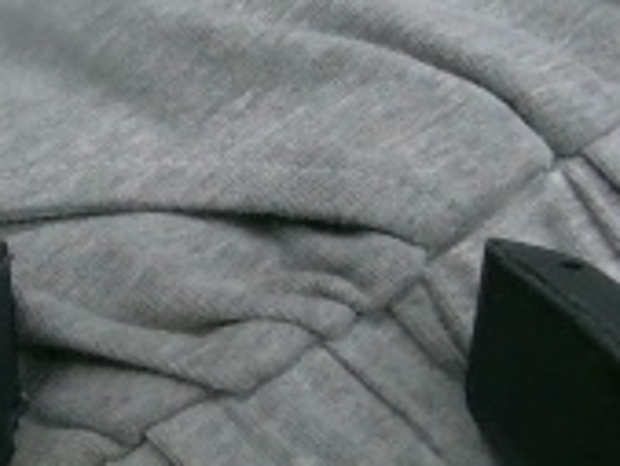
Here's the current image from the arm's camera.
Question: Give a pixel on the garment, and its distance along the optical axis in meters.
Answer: <122, 34>, 0.114 m

